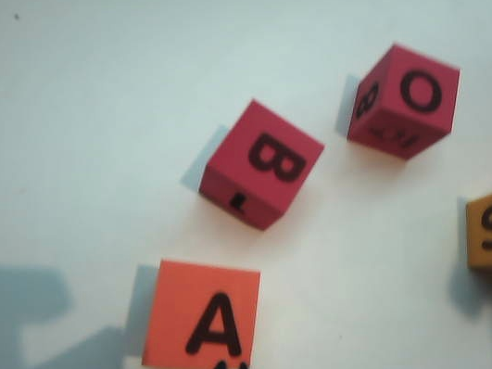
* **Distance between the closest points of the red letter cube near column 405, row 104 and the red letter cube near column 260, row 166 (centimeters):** 4.7
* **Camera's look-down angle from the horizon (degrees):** 69
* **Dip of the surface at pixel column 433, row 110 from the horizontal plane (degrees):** 1
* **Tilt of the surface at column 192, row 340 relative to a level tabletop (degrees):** 1
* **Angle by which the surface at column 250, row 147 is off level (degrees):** 1
